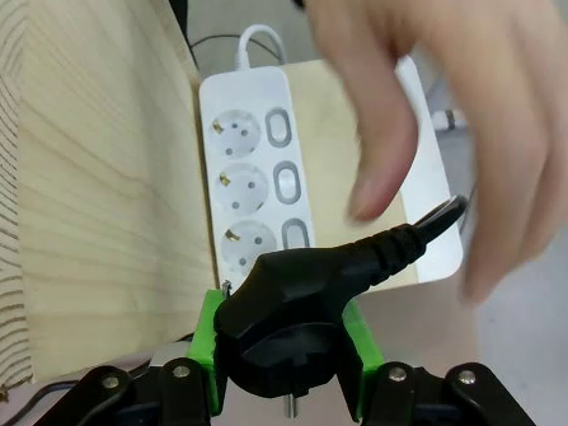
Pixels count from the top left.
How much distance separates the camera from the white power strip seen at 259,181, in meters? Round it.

0.32

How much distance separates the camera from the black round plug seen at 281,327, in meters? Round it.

0.12

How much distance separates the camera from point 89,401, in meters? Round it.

0.09

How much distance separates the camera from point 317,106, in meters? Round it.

0.37

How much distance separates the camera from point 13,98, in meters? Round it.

0.08

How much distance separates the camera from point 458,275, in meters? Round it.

0.40

